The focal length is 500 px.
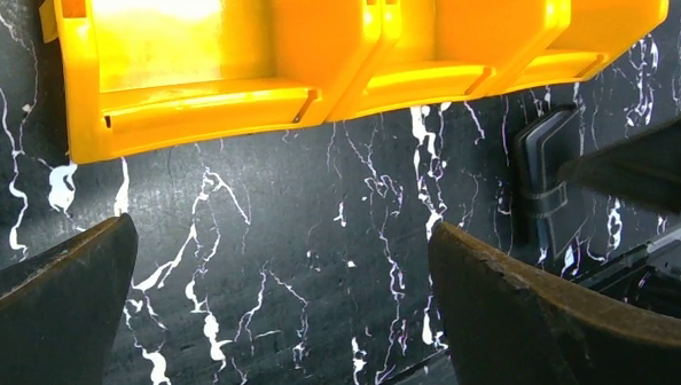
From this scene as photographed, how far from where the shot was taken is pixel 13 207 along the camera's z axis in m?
0.20

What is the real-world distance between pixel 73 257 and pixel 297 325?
8.57 inches

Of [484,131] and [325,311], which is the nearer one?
[325,311]

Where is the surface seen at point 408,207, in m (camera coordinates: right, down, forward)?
(0.045, 0.010, 0.344)

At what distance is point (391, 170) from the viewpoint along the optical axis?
12.92 inches

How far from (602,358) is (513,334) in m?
0.03

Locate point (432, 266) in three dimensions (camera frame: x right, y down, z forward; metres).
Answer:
(0.026, 0.021, 0.149)

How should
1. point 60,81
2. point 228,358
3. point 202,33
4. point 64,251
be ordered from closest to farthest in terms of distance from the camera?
point 64,251 → point 60,81 → point 202,33 → point 228,358

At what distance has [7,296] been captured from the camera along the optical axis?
0.08 m

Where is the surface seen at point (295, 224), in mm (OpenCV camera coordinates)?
(-27, 18, 291)

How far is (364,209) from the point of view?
1.050 feet

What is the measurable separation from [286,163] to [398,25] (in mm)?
105

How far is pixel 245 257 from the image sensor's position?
0.904 feet

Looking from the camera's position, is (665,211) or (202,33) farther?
(665,211)

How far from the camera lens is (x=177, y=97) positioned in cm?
19.8

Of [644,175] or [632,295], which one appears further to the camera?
[632,295]

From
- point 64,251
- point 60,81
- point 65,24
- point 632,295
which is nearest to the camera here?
point 64,251

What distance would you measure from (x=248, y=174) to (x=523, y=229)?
0.848 ft

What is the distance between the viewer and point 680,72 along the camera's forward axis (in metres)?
0.54

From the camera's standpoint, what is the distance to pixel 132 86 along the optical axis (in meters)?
0.22

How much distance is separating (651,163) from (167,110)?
30.7 centimetres

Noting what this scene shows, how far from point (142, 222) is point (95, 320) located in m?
0.13

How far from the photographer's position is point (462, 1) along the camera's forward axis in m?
0.30
